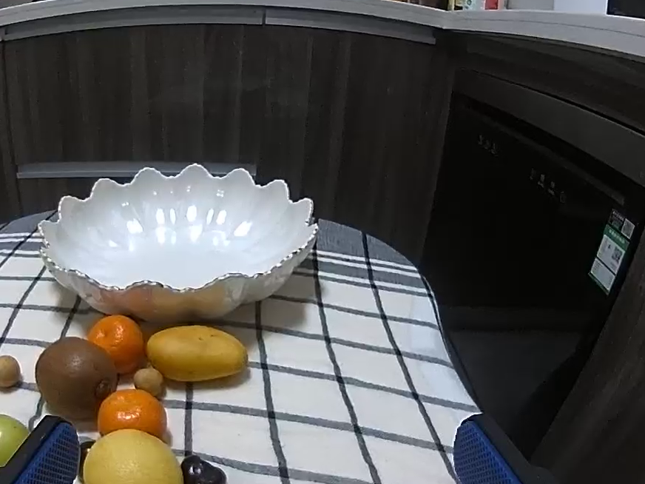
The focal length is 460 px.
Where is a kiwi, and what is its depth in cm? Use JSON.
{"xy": [75, 378], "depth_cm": 28.3}
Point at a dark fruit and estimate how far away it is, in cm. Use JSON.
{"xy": [202, 480], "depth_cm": 24.5}
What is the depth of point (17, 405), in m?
0.306
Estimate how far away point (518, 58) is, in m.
0.556
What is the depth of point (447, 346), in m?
0.406
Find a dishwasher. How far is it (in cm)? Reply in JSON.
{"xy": [540, 219], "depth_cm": 53.9}
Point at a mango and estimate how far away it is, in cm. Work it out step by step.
Position in the image: (197, 352)
Endpoints: (147, 356), (247, 351)
Apparent size = √((247 − 147)² + (356 − 351)²) = 100 px
Real size ≈ 7.7 cm
Depth = focal length × real size / apparent size = 460 × 7.7 / 100 = 35.4 cm
